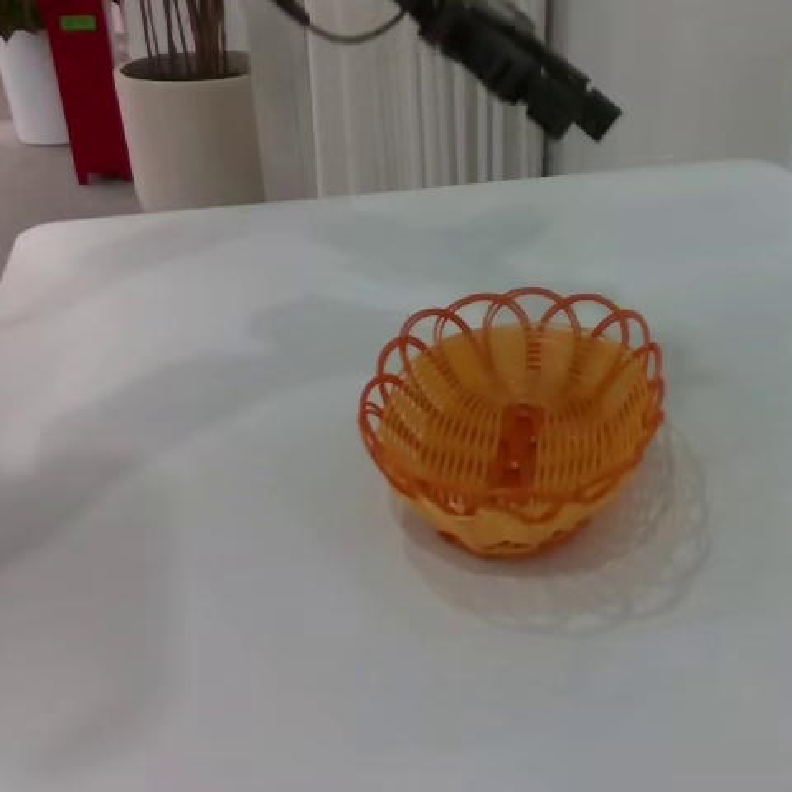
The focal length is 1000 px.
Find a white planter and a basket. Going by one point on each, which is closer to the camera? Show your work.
White planter: at (188, 131), depth ≈ 193.4 cm
Basket: at (515, 383), depth ≈ 45.6 cm
Compare the depths: 45.6 < 193.4
Closer to the camera: basket
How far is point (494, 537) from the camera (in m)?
0.365
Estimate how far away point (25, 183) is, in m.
2.570
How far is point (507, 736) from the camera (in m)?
0.306
